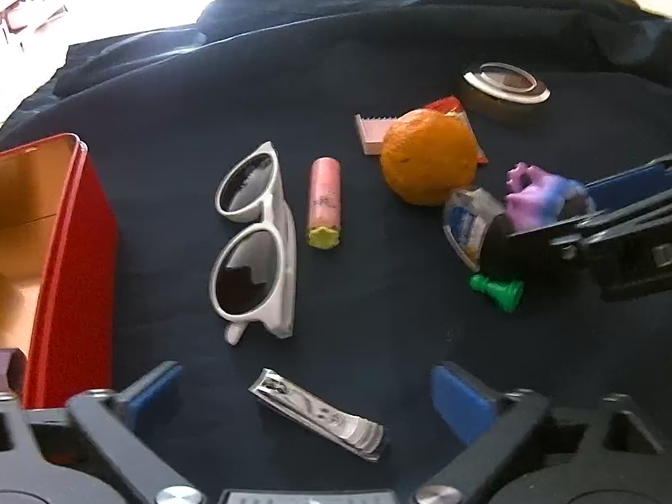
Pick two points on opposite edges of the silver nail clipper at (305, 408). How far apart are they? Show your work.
Physical span ≈ 5.6 cm
Edge pixels: (254, 383), (384, 448)
Span in pixels = √((384 - 254)² + (448 - 383)²) = 145 px
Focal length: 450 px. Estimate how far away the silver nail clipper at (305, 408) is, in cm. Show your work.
Depth = focal length × physical span / span in pixels = 450 × 5.6 / 145 = 17.4 cm
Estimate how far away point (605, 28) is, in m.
0.34
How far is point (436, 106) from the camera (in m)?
0.29
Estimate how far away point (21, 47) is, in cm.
269.1
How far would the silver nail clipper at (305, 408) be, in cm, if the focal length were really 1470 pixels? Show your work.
Depth = focal length × physical span / span in pixels = 1470 × 5.6 / 145 = 56.8 cm
